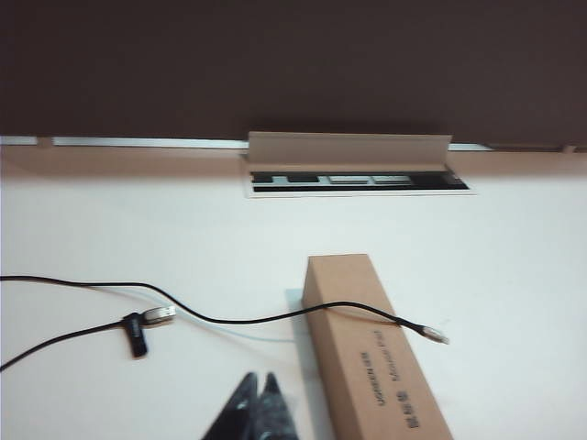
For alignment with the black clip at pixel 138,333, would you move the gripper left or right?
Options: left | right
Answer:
left
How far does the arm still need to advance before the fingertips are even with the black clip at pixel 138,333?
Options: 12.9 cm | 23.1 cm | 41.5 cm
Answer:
23.1 cm
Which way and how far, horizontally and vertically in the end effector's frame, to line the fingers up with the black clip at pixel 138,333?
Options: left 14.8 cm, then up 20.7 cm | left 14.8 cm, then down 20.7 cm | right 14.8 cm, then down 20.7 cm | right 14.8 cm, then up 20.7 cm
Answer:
left 14.8 cm, then down 20.7 cm
